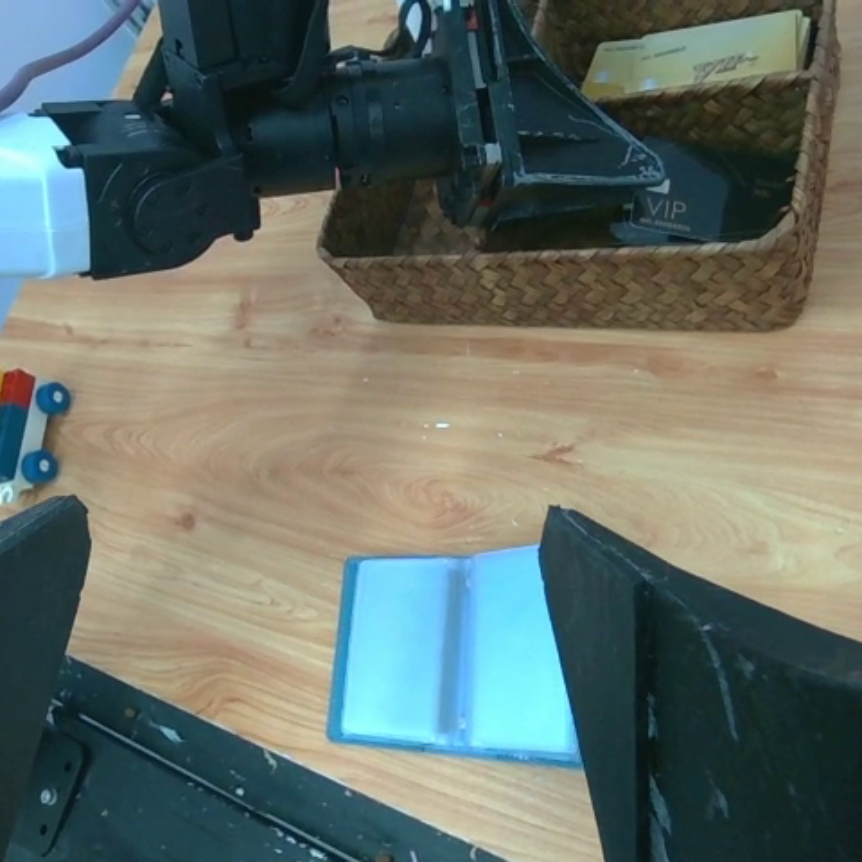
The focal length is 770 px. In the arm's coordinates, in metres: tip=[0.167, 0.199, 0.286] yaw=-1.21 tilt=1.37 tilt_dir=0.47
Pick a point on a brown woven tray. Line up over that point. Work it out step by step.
Brown woven tray: at (435, 273)
Where the gripper would land: (622, 692)
Error right in the image: about -0.053 m
Error up in the image: about 0.221 m
Image right, in the arm's axes = (cos(yaw), sin(yaw)) = (cos(-1.21), sin(-1.21)) = (0.353, -0.936)
Image up, in the arm's axes = (-sin(yaw), cos(yaw)) = (0.936, 0.353)
Move = error right * image right + error up * image up = -0.053 * (0.353, -0.936) + 0.221 * (0.936, 0.353) = (0.188, 0.128) m
New position = tip + move = (0.167, 0.199) + (0.188, 0.128) = (0.355, 0.327) m
Length of the move = sqrt(0.188^2 + 0.128^2) = 0.227 m
Lined up already (within 0.02 m)? 0.227 >= 0.02, so no
